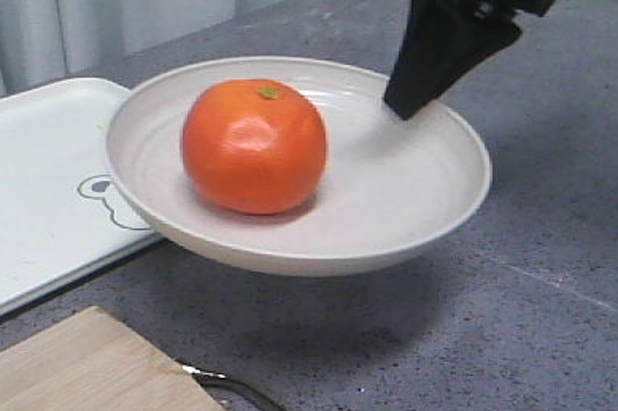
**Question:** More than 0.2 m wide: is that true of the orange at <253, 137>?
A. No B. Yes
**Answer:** A.

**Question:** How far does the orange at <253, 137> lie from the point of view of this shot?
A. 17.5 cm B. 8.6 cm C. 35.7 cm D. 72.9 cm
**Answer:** C.

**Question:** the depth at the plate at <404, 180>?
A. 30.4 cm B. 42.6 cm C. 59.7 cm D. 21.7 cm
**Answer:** B.

